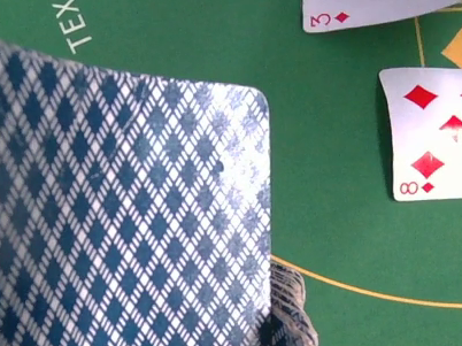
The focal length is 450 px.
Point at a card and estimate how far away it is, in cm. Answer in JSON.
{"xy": [461, 121], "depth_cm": 19.6}
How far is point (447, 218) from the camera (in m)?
0.199
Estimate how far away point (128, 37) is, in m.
0.199
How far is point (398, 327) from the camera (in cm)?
19.3
